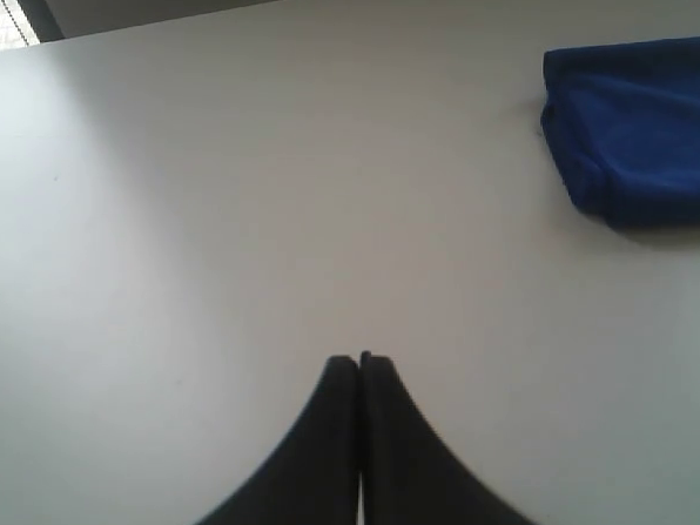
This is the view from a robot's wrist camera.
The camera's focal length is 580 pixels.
From where the camera is, is the spot at (214,363) the more distant one compared to the towel at (645,130)? True or false?
False
From where the camera is, is the spot at (102,207) the more distant one compared to the spot at (184,34)? True or false?
False
From where the camera is, is the spot at (44,248) the more distant one compared to the spot at (107,371)? True or false?
True
